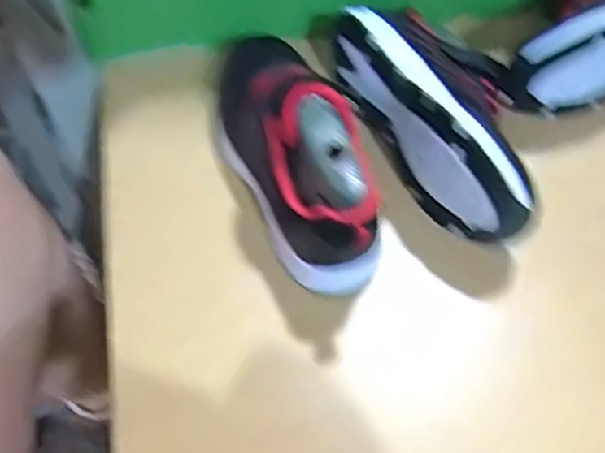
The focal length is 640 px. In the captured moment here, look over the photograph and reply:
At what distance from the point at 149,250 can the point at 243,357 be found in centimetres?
10.1

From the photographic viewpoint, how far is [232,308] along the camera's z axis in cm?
42.2

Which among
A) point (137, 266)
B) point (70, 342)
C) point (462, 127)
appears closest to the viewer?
point (462, 127)

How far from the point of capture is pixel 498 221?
0.412 m

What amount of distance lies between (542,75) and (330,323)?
0.790ft

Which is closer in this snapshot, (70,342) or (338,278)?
(338,278)

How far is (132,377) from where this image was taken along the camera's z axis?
15.63 inches

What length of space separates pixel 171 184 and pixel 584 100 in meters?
0.322

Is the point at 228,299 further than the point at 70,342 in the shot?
No

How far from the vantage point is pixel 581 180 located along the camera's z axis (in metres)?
0.476

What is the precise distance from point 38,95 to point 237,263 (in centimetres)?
23.4

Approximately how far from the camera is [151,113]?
0.500 metres

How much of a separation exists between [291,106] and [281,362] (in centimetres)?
16.3

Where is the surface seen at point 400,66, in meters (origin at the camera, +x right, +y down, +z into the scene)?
(0.066, -0.108, 0.433)

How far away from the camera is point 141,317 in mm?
415

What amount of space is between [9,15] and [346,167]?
0.283 meters

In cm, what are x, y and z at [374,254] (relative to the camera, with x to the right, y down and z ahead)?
(4.7, 1.9, 42.3)

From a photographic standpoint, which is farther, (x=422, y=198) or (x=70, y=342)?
(x=70, y=342)

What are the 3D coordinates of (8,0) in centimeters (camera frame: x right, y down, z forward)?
(-20.9, -16.1, 45.6)

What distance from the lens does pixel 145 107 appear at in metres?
0.504

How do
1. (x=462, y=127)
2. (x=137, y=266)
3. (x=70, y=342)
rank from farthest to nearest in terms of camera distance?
(x=70, y=342), (x=137, y=266), (x=462, y=127)

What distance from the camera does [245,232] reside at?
452mm

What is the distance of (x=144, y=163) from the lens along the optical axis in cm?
47.5
